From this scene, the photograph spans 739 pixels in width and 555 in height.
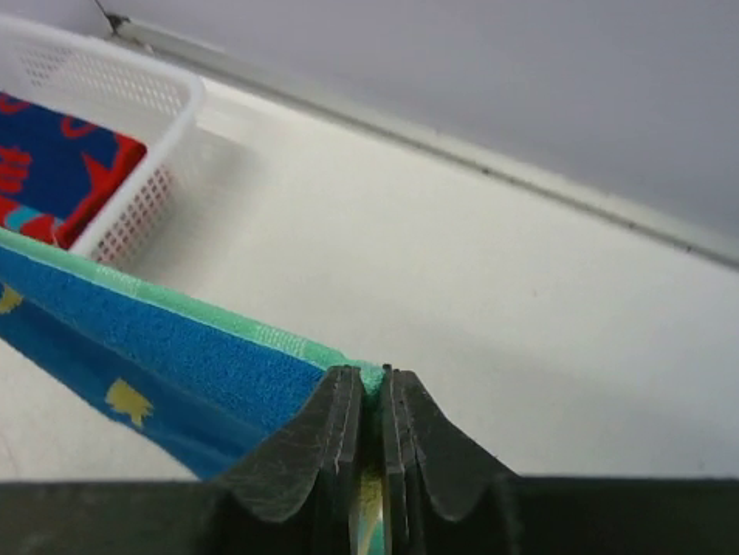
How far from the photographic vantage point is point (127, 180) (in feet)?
1.709

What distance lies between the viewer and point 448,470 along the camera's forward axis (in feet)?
0.264

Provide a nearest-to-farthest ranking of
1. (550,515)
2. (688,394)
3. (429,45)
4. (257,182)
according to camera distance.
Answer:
(550,515) → (688,394) → (429,45) → (257,182)

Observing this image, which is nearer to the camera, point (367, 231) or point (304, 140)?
point (367, 231)

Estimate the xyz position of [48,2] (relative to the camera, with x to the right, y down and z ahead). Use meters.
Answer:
(-0.403, -0.346, 0.772)

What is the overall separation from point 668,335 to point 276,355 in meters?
0.424

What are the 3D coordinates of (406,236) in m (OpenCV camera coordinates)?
(0.035, -0.038, 0.572)

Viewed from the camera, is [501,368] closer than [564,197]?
Yes

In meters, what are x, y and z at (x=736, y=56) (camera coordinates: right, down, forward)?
(0.244, -0.147, 0.404)

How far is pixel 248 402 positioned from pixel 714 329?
443mm

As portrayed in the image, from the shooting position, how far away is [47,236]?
0.536 meters

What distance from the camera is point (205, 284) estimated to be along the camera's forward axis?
0.581 metres

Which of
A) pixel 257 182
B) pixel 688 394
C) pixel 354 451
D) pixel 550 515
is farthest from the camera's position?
pixel 257 182

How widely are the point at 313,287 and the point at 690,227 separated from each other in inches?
13.60

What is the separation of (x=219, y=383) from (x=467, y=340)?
36.8 cm

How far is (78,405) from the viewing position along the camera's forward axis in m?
0.538

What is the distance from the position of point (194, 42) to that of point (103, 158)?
0.848ft

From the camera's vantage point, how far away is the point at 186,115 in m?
0.550

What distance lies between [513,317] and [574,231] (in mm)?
102

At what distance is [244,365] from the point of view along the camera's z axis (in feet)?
0.523

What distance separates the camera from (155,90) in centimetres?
61.4

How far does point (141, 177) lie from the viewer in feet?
1.709

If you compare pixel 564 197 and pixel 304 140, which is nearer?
pixel 564 197
